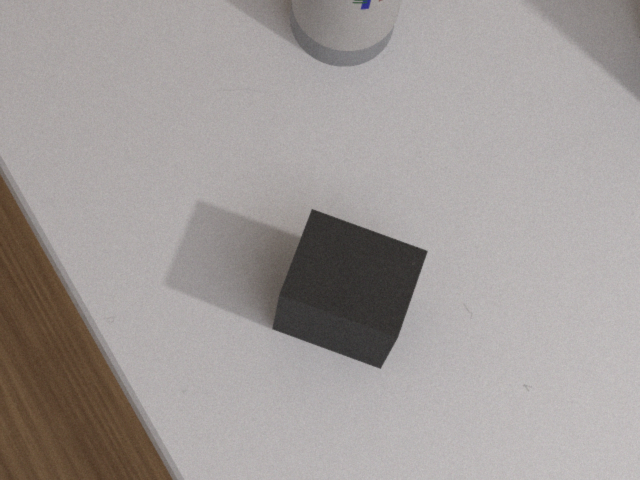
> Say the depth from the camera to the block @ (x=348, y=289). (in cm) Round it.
49 centimetres.
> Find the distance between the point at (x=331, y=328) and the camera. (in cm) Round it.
51 centimetres.
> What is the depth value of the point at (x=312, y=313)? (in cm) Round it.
50 centimetres.
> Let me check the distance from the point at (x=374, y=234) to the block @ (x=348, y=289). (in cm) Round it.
2 centimetres.
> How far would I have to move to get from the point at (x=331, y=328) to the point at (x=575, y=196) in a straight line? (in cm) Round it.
13 centimetres.
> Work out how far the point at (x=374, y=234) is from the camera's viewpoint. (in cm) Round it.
50 centimetres.
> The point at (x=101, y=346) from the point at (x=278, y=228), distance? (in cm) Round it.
8 centimetres.
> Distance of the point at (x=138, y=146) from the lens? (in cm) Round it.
56 centimetres.
